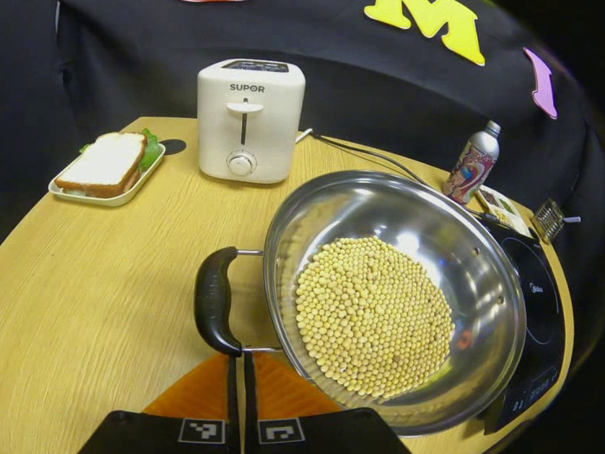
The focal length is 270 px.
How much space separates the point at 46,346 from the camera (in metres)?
0.11

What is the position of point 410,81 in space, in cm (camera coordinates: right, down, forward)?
(29.0, -39.8, 50.6)

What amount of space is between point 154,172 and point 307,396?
13.48 inches

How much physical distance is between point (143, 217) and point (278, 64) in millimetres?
334

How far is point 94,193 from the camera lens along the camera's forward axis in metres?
0.23

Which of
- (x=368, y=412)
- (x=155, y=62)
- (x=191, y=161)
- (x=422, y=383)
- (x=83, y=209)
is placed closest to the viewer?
(x=368, y=412)

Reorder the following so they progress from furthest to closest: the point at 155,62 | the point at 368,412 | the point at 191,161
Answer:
the point at 155,62, the point at 191,161, the point at 368,412

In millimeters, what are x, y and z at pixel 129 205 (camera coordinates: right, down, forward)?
(-198, -32, 252)

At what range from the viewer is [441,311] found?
0.778 ft

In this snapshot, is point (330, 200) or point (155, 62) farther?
point (155, 62)

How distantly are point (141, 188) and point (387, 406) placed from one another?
37.2 centimetres

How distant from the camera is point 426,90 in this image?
519mm

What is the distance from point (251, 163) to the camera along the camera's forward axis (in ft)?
0.95

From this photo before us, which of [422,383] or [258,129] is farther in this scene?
[258,129]

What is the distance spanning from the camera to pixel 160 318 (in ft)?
0.57

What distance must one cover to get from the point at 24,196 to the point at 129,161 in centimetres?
43.7

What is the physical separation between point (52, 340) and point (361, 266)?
0.992ft

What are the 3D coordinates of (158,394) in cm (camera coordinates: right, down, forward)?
(-9.4, 13.6, 12.6)

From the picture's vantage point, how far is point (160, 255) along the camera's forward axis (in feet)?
0.71

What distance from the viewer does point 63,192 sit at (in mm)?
220

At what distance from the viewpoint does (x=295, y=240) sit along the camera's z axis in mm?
230

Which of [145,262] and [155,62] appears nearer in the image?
[145,262]

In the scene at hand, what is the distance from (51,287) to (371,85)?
70.7 cm
